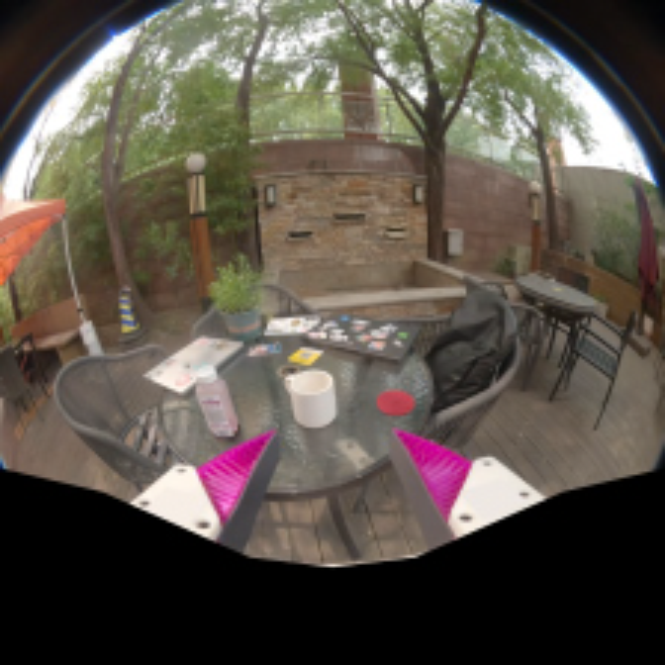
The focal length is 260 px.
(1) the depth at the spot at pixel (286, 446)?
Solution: 49.5 cm from the camera.
